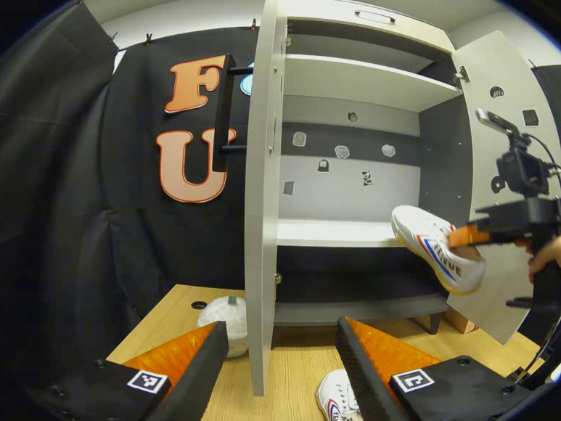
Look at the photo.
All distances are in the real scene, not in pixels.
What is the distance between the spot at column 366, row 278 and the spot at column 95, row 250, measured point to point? Straight line: 97.2 cm.
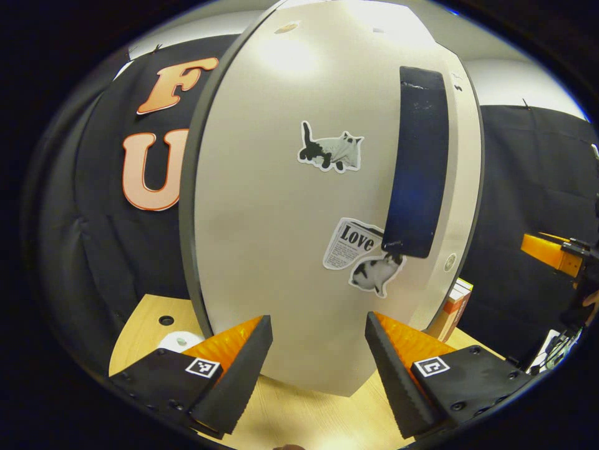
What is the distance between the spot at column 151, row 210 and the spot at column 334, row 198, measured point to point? Straight line: 63.6 cm.
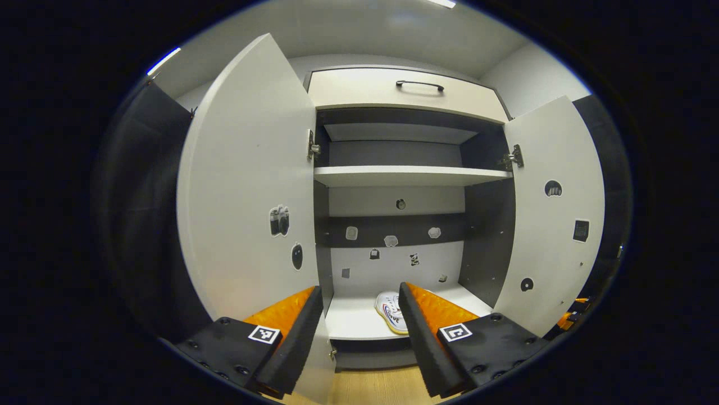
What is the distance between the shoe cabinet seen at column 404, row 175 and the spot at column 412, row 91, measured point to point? Straight line: 23.6 cm.
